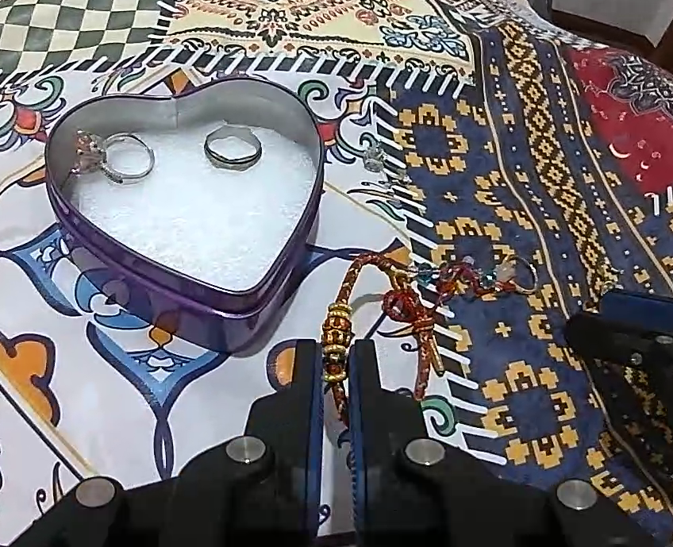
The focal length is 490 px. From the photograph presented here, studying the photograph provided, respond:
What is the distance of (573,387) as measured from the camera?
17.5 cm

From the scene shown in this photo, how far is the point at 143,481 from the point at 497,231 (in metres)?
0.17

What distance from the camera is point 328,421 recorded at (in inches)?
5.17

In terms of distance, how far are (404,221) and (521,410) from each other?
0.296 feet

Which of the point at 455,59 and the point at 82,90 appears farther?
the point at 455,59

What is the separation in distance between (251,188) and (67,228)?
0.207 ft

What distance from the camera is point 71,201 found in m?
0.14

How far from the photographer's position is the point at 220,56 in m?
0.21

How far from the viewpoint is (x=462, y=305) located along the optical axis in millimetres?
186

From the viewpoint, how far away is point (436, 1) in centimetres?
29.6

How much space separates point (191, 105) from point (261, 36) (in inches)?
2.93

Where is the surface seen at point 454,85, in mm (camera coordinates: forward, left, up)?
(246, -65, 102)

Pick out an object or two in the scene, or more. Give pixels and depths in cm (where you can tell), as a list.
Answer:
- red-and-gold cord bracelet (336,345)
- purple heart-shaped tin (257,313): 14.1 cm

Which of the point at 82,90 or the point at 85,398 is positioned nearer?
the point at 85,398

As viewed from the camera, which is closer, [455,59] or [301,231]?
[301,231]

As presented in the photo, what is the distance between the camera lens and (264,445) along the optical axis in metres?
0.08

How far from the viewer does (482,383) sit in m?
0.17

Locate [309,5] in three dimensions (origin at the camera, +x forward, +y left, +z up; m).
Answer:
(0.242, 0.015, 0.149)
